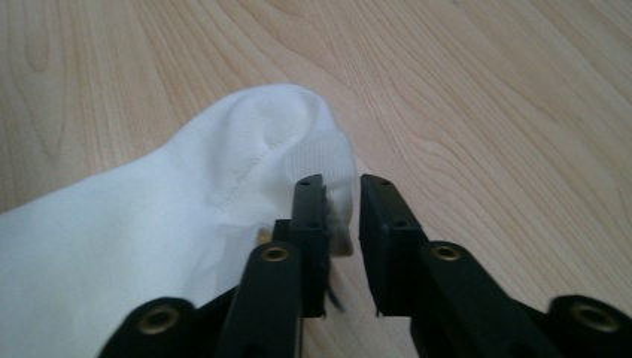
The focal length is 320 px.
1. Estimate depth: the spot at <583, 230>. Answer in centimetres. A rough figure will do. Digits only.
14
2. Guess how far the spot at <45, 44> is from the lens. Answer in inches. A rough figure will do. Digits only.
6
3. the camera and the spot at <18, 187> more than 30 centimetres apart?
Nope.
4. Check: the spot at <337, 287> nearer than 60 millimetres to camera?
Nope.
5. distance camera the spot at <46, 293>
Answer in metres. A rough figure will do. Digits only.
0.09
